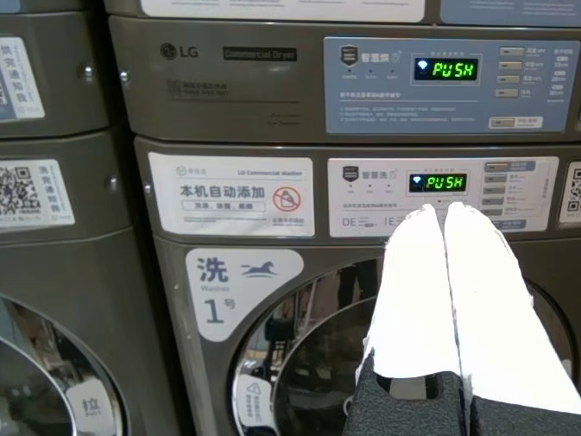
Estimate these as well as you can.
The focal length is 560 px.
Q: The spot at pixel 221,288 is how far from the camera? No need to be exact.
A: 76cm.
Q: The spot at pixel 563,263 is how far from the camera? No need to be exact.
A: 71cm.
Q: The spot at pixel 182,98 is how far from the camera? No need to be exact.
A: 64cm.
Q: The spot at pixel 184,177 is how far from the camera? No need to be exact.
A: 69cm.
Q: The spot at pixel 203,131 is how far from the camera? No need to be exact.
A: 66cm.
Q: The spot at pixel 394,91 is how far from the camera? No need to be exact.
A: 61cm.
